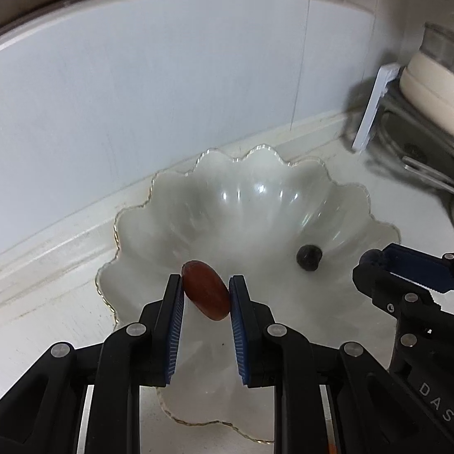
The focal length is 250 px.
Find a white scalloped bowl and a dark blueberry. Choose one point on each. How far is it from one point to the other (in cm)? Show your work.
White scalloped bowl: pixel (244, 216), depth: about 29.7 cm
Dark blueberry: pixel (308, 257), depth: about 24.4 cm
Difference in the image plane: about 7.3 cm
Depth difference = 29.7 - 24.4 = 5.3 cm
Total distance = sqrt(difference in the image plane^2 + depth difference^2) = sqrt(7.3^2 + 5.3^2) = 9.0 cm
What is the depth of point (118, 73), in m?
0.17
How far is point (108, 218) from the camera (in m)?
0.27
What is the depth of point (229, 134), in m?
0.29
